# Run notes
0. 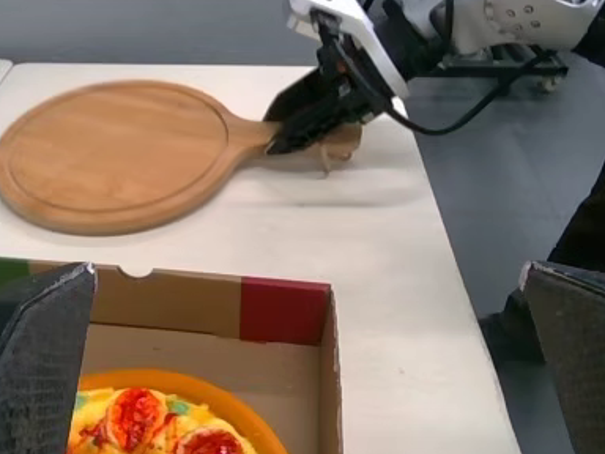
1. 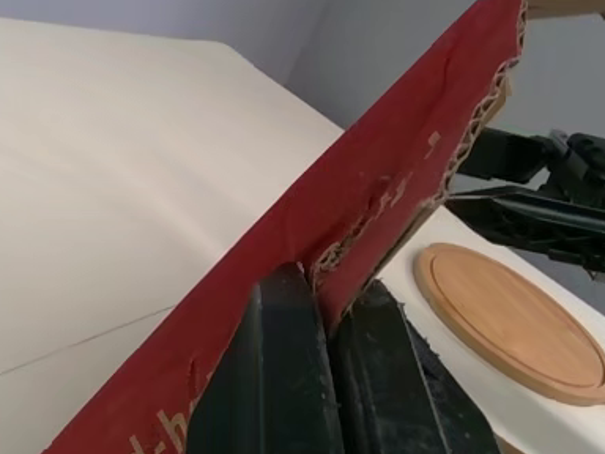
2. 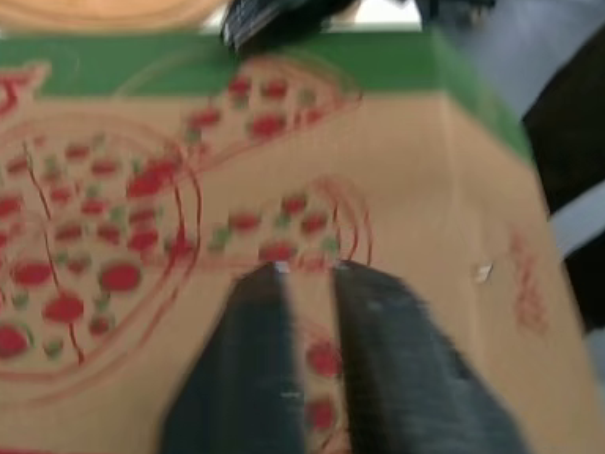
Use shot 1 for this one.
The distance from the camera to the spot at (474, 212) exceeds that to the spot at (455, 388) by 206 millimetres.
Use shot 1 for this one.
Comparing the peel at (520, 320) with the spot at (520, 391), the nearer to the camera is the spot at (520, 391).
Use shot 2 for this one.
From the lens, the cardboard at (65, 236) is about 156 millimetres away.
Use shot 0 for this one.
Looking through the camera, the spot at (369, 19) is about 430 millimetres away.
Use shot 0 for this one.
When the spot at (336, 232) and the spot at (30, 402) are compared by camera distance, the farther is the spot at (336, 232).
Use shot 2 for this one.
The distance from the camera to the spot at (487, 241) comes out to 152 millimetres.
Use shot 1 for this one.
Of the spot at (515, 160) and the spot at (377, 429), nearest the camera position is the spot at (377, 429).
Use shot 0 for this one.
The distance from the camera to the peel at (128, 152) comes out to 479 millimetres.
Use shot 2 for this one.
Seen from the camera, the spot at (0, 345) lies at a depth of 133 millimetres.
